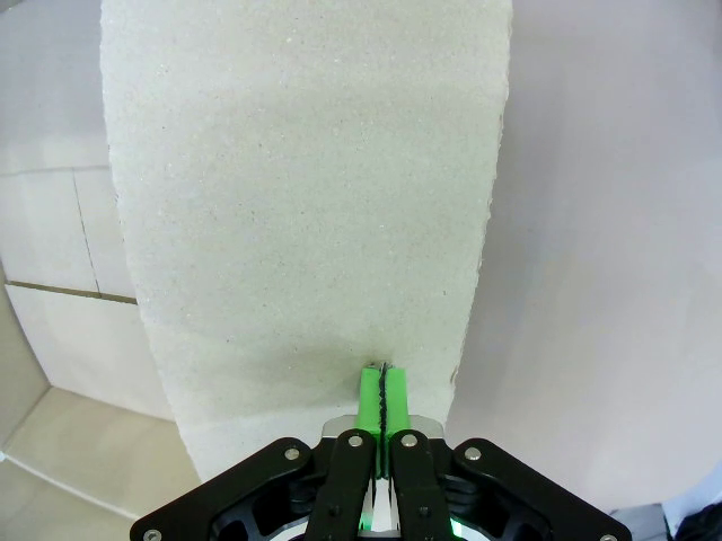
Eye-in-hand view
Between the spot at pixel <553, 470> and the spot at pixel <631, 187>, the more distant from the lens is the spot at pixel <553, 470>.
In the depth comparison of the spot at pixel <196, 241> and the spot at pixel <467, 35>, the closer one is the spot at pixel <467, 35>.
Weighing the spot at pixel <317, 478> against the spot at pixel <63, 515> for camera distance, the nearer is the spot at pixel <317, 478>.
